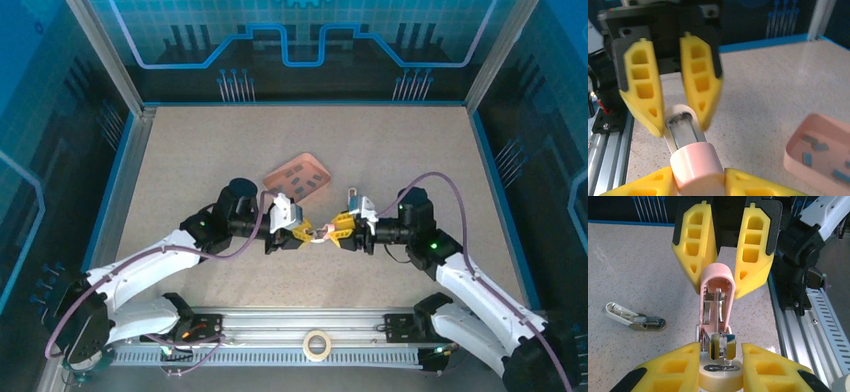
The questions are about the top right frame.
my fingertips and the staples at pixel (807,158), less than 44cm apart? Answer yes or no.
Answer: Yes
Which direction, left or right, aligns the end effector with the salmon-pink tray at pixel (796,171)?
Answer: Right
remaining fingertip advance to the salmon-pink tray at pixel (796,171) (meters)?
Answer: 0.150m
